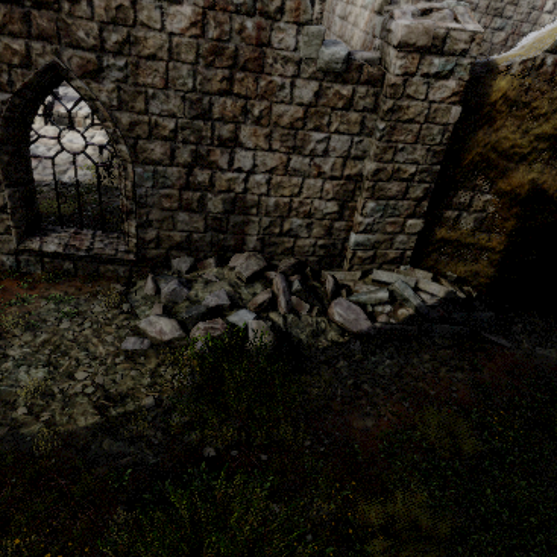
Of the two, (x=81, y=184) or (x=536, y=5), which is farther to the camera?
(x=536, y=5)

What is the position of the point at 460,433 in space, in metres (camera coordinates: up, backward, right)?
(-2.14, -6.54, 2.52)

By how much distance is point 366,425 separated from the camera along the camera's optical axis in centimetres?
677

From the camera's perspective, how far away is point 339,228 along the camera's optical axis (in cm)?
944

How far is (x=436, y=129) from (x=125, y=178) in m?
5.44

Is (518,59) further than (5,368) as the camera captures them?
Yes

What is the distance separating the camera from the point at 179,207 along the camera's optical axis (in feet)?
29.5

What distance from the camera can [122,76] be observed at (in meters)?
7.77

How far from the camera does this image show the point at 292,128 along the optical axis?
27.2 ft

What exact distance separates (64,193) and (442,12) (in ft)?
32.2

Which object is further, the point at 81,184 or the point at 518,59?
the point at 81,184

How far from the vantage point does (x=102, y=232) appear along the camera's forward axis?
9.52 meters

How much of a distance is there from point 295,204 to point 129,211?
9.87 ft

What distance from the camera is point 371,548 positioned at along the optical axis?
5.02m

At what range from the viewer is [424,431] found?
21.6 feet

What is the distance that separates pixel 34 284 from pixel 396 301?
6759mm

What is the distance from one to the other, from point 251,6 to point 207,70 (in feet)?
3.77

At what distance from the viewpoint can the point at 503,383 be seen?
7907 mm

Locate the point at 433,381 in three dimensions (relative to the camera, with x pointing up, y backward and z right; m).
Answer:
(-1.68, -7.74, 2.53)

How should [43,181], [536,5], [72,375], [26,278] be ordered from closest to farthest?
[72,375]
[26,278]
[43,181]
[536,5]

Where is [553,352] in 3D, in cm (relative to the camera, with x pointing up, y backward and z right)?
(-141, -886, 521)

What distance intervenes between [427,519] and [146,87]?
7.30 metres

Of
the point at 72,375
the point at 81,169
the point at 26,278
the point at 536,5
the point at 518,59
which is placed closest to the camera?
the point at 72,375
